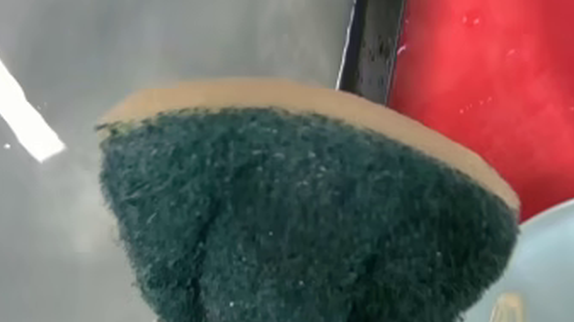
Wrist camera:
**camera distance: pixel x=404, y=314 less than pixel x=484, y=29? Yes or no?**
Yes.

**Looking at this photo, what's the depth of pixel x=60, y=116, in mm? Number only.**
199

**For the log: distance between pixel x=368, y=24 and pixel x=484, y=29, in mm? Number only.**
53

